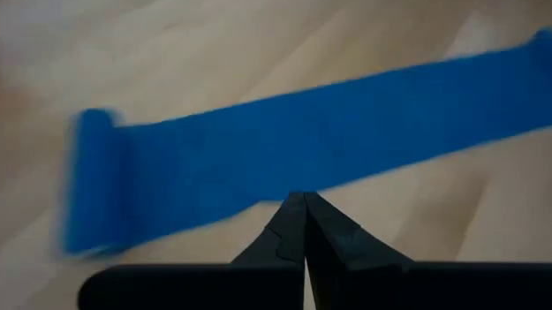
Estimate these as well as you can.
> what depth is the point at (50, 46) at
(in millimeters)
approx. 289 millimetres
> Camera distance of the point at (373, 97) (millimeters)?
approx. 288 millimetres
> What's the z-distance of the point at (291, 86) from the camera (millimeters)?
approx. 287 millimetres
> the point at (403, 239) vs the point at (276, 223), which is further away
the point at (403, 239)
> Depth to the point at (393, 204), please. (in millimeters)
approx. 236 millimetres
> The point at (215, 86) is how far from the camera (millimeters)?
approx. 280 millimetres
